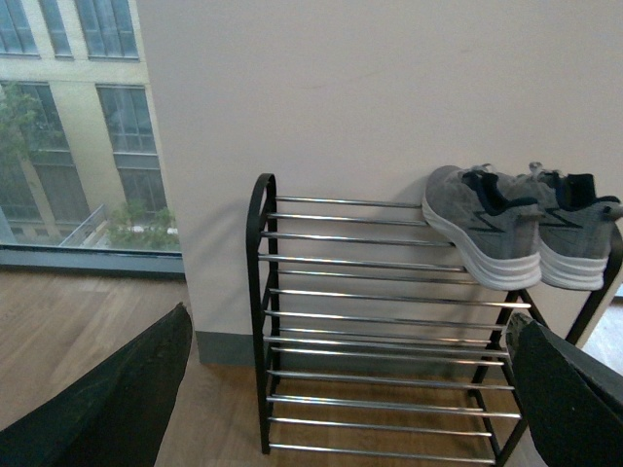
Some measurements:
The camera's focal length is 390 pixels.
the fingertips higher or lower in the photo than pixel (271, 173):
lower
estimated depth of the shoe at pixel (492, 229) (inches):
18
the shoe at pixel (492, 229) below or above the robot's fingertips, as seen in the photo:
above
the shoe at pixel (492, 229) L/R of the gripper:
right
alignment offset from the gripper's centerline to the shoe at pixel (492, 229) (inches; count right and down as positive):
(8, 6)
